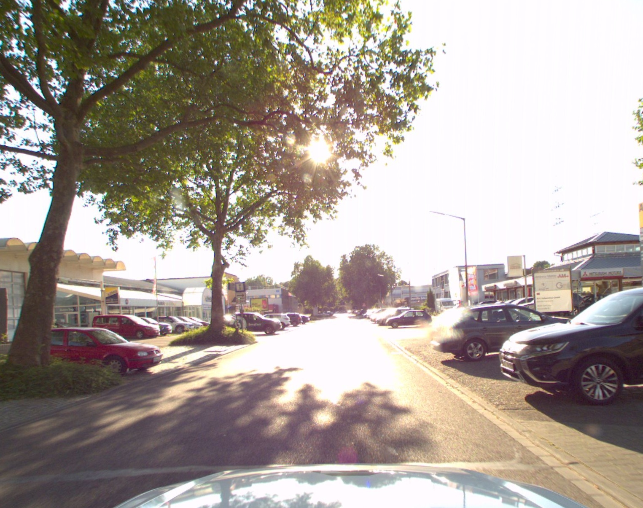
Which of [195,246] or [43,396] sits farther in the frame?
[195,246]

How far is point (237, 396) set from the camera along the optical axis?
7.57 metres

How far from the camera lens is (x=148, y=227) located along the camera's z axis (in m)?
29.1

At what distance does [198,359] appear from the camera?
16.0m

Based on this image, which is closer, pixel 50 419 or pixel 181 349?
pixel 50 419

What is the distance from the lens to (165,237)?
3049cm

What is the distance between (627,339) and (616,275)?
3114cm

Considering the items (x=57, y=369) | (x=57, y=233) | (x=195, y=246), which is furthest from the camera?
(x=195, y=246)

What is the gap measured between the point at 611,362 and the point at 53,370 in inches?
446

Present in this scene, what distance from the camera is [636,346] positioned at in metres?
5.54

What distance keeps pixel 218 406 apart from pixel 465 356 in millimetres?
7103

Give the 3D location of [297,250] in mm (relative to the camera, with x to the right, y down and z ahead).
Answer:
(-1516, -123, 26105)

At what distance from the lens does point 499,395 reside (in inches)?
261

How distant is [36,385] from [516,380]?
9744 millimetres

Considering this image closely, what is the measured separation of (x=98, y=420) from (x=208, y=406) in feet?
5.61

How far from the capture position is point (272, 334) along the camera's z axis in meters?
33.1

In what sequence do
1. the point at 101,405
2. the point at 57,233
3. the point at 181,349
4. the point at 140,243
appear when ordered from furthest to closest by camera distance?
the point at 140,243
the point at 181,349
the point at 57,233
the point at 101,405

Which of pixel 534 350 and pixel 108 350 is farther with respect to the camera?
pixel 108 350

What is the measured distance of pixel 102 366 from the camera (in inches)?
404

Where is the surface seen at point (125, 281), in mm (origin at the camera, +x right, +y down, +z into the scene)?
(-27756, 4088, 59400)

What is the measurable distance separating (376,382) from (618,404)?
450 cm

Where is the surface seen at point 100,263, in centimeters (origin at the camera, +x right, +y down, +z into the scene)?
(-1623, 84, 3109)

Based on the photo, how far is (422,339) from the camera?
20.1 meters
